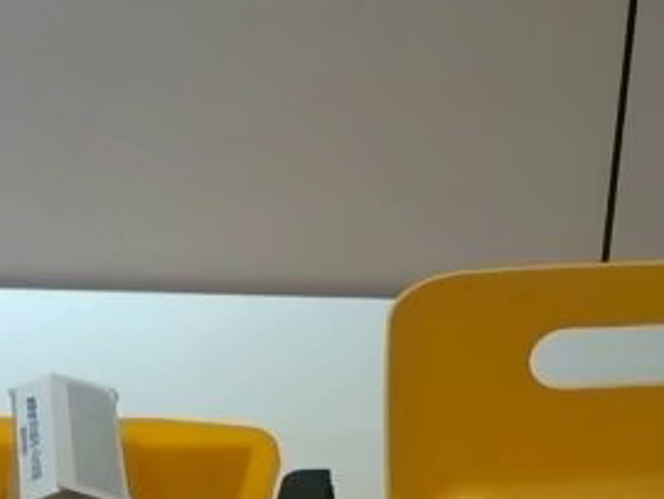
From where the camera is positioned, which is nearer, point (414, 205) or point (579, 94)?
point (579, 94)

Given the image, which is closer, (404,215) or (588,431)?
(588,431)

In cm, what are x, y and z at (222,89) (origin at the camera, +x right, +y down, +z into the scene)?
(-5.4, -8.2, 53.2)

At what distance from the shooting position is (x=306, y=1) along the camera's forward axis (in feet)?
1.634

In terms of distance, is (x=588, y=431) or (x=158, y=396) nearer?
(x=588, y=431)

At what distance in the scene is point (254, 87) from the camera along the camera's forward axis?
529 mm

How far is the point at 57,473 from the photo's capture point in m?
0.311

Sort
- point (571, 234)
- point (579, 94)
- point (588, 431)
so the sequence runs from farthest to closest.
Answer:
point (571, 234) → point (579, 94) → point (588, 431)

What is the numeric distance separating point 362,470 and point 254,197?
0.591 ft

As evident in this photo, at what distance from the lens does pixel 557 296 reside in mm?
383

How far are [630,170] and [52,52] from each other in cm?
30.9

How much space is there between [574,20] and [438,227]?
0.142m

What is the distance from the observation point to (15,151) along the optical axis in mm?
568

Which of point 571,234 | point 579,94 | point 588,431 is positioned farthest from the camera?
point 571,234

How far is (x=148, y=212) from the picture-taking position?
1.908ft

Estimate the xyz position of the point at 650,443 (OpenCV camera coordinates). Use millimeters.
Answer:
(146, 89, 424)

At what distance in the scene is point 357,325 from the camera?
1.822ft

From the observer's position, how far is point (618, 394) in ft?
1.347

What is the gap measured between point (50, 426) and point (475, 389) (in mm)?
170

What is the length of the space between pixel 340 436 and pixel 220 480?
108 mm

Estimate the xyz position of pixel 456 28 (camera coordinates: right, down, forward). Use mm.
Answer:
(63, -111, 495)

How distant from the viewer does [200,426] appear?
38.4 centimetres

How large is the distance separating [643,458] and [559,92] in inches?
7.81
